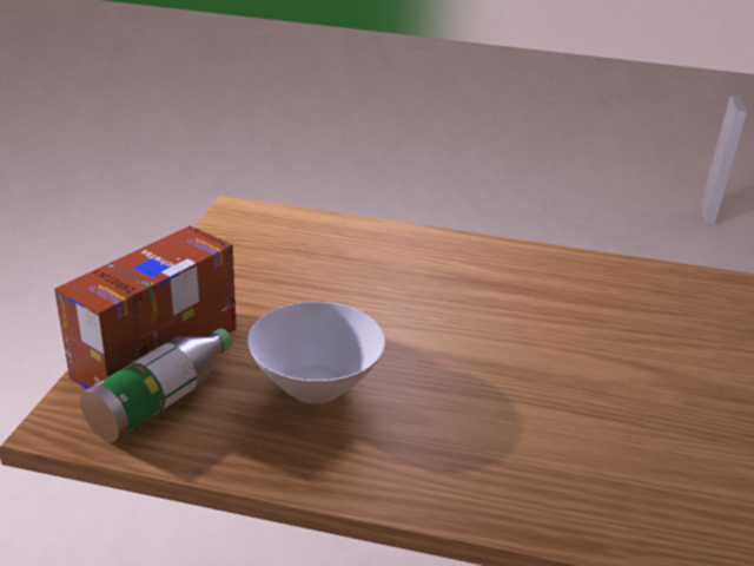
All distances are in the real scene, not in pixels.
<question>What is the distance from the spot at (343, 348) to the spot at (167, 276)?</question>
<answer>~0.251 m.</answer>
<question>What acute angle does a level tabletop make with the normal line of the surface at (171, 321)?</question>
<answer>~0°.</answer>
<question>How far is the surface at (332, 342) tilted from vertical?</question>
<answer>~36°.</answer>
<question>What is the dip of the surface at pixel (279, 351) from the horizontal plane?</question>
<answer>~53°.</answer>
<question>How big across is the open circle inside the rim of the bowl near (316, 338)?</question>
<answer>~0.171 m.</answer>
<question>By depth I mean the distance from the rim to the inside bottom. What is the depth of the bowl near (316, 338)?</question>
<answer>~0.072 m.</answer>
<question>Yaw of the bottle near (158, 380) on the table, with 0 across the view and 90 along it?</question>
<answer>~54°.</answer>
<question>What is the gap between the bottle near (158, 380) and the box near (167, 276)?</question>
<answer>~0.006 m.</answer>
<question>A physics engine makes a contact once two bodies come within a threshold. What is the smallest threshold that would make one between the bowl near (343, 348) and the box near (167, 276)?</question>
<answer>~0.084 m.</answer>
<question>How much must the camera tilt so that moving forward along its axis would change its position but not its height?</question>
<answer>~32°.</answer>
